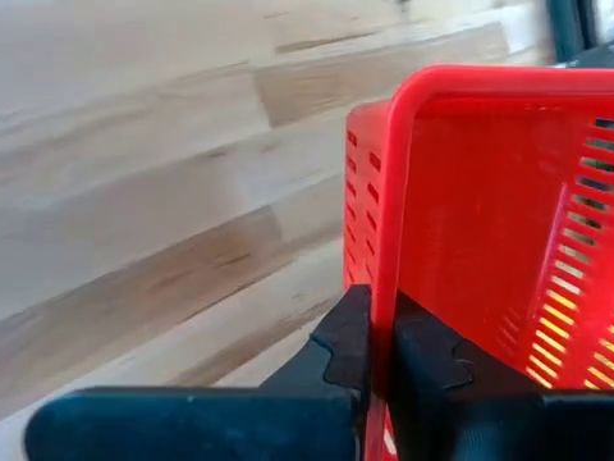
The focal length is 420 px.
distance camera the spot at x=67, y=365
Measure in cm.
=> 22.3 cm.
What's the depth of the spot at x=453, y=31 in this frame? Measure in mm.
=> 367 mm.
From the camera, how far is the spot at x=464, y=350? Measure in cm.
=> 6.8 cm.
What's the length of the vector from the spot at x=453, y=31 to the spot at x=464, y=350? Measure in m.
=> 0.377 m.
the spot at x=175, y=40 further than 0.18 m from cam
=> Yep.
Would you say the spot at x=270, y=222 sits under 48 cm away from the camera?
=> Yep.
